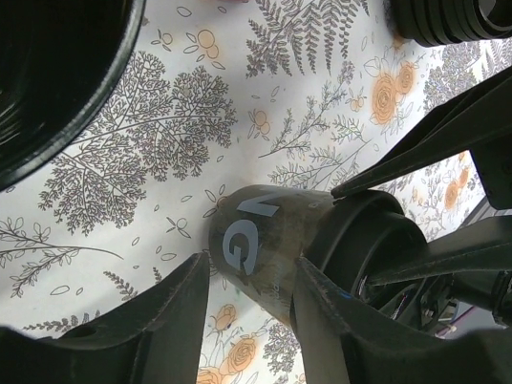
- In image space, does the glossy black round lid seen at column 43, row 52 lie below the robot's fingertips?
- no
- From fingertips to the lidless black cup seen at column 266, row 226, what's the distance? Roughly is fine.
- 4 cm
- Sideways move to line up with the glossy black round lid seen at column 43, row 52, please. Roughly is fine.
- 8 cm to the left
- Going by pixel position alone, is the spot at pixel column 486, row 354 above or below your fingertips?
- below
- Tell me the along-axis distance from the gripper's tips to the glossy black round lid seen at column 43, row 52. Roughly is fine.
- 7 cm
